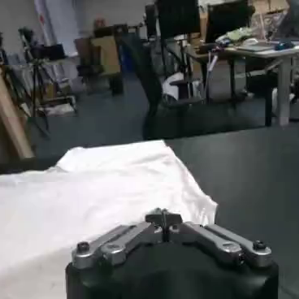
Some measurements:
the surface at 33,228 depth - 31.9 centimetres
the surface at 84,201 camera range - 35.8 centimetres
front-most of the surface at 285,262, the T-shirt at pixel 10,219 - the surface at 285,262
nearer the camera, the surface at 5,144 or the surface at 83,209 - the surface at 83,209
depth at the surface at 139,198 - 34.0 centimetres
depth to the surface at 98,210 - 33.1 centimetres
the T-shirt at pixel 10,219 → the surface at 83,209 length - 10.0 centimetres
